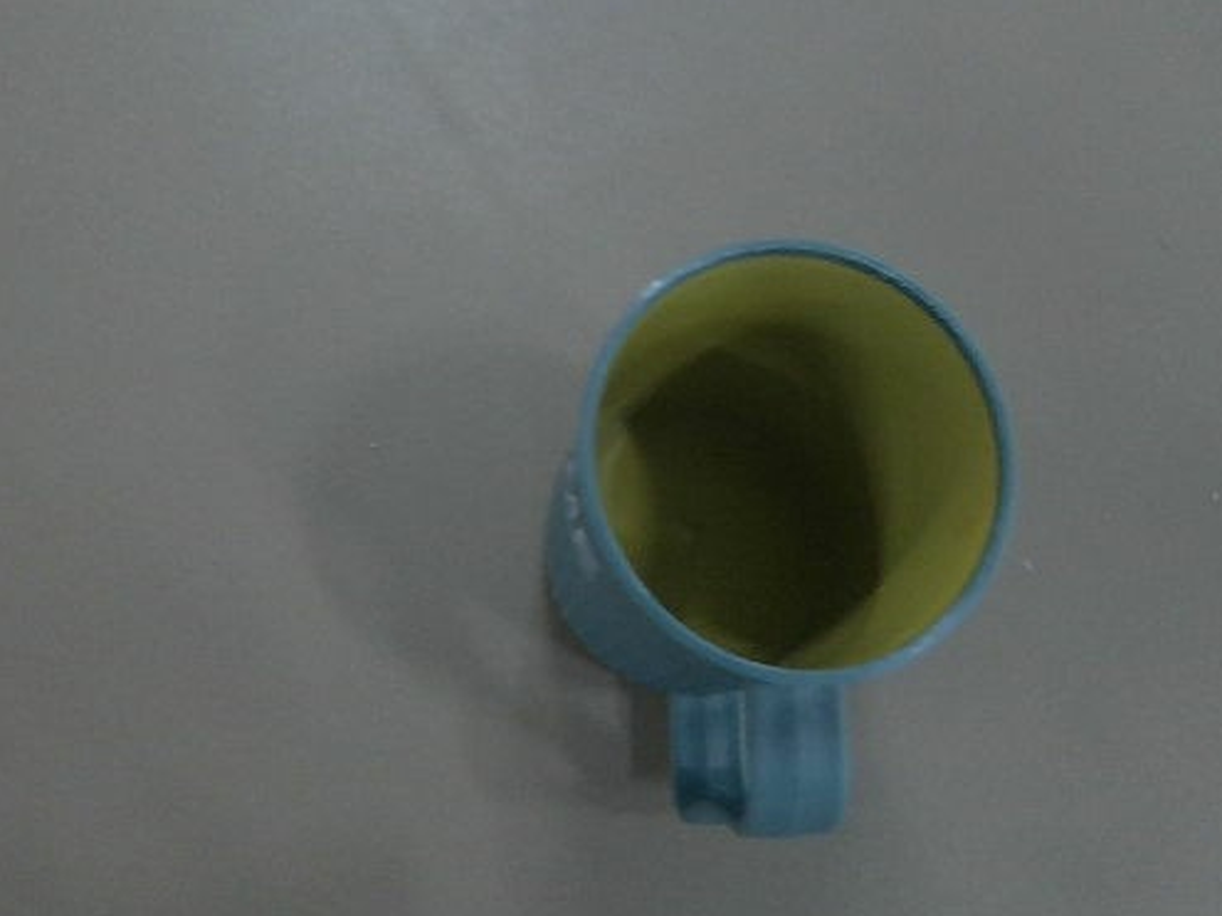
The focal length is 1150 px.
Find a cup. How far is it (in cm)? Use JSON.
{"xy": [786, 497], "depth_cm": 30.2}
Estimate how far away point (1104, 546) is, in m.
0.31
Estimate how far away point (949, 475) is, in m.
0.23
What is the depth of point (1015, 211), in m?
0.35
